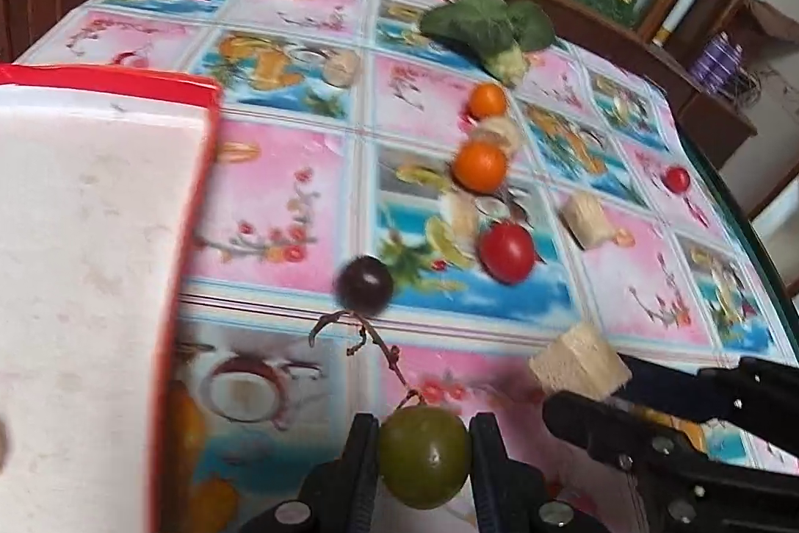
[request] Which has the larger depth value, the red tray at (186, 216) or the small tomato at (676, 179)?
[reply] the small tomato
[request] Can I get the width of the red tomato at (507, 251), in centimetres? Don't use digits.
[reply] three centimetres
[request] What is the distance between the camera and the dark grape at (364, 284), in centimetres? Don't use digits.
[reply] nineteen centimetres
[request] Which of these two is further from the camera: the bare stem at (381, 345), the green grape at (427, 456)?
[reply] the bare stem
